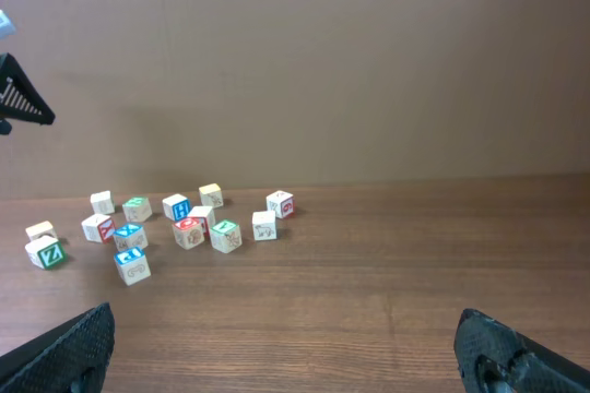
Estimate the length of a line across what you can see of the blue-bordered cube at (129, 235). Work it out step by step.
Physical span ≈ 3.8 cm
Opposite edges: (114, 238), (144, 234)
Apparent span = √((144 − 114)² + (238 − 234)²) = 30 px
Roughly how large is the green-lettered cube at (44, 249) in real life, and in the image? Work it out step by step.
Physical span ≈ 4.0 cm
Opposite edges: (39, 238), (53, 266)
Apparent span = √((53 − 39)² + (266 − 238)²) = 31 px
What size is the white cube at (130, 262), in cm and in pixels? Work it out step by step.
Physical span ≈ 3.9 cm
Opposite edges: (127, 250), (137, 281)
Apparent span = √((137 − 127)² + (281 − 250)²) = 33 px
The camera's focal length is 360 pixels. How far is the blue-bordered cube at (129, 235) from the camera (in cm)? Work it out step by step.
Distance from the camera = focal length × physical span ÷ apparent span = 360 × 3.8 ÷ 30 = 45.6 cm
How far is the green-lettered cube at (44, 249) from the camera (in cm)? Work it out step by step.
Distance from the camera = focal length × physical span ÷ apparent span = 360 × 4.0 ÷ 31 = 46.5 cm
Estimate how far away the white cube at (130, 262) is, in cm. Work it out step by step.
Distance from the camera = focal length × physical span ÷ apparent span = 360 × 3.9 ÷ 33 = 42.5 cm
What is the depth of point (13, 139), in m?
0.636
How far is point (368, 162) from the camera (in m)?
0.607
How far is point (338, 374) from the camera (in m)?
0.287
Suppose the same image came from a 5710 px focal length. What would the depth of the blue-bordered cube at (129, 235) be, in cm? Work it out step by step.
Distance from the camera = focal length × physical span ÷ apparent span = 5710 × 3.8 ÷ 30 = 723.3 cm
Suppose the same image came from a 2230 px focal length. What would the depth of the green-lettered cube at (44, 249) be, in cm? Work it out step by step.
Distance from the camera = focal length × physical span ÷ apparent span = 2230 × 4.0 ÷ 31 = 287.7 cm
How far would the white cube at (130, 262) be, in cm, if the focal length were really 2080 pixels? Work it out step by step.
Distance from the camera = focal length × physical span ÷ apparent span = 2080 × 3.9 ÷ 33 = 245.8 cm
